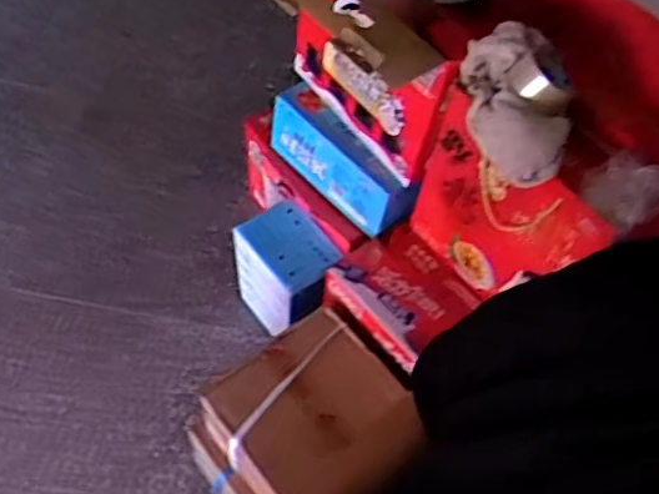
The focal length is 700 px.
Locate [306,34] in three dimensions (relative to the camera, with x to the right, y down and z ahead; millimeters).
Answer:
(-42, -388, 1279)

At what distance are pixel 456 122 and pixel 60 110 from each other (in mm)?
1248

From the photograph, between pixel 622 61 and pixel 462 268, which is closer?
pixel 622 61

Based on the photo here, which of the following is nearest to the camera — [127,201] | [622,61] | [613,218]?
[613,218]

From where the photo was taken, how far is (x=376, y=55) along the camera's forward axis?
3.387ft

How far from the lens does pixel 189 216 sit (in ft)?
5.90

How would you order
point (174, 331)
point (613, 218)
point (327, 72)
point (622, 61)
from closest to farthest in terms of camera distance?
1. point (613, 218)
2. point (622, 61)
3. point (327, 72)
4. point (174, 331)

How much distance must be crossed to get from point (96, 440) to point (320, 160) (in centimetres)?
75.2

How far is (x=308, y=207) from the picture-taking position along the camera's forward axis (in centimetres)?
142.8

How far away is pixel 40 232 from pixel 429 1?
1.14m

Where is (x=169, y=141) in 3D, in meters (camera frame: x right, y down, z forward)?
(-0.434, -0.285, 1.900)

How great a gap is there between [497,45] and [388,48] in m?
0.17

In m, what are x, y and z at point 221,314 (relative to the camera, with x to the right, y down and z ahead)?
(-0.257, 0.162, 1.670)

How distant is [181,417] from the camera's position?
1.50 meters

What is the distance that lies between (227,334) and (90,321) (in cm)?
31.6

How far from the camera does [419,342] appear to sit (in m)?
1.27

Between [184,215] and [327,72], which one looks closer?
[327,72]

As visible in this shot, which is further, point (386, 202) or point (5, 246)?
point (5, 246)

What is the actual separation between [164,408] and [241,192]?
593 mm

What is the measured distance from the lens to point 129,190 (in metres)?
1.82

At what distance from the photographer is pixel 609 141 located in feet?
3.52

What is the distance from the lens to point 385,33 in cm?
105.6

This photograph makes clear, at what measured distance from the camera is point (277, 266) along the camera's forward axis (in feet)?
4.61
